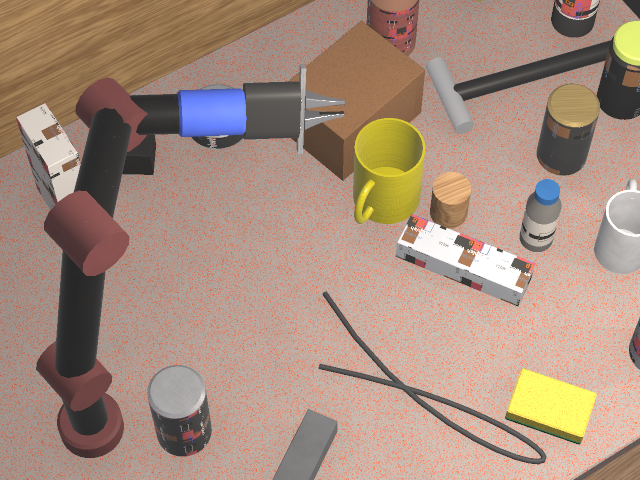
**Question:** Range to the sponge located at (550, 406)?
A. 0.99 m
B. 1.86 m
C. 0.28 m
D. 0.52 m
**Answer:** B

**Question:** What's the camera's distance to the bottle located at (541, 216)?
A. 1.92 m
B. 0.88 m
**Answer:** A

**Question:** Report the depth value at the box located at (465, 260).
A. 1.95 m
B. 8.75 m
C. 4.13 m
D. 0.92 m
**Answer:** A

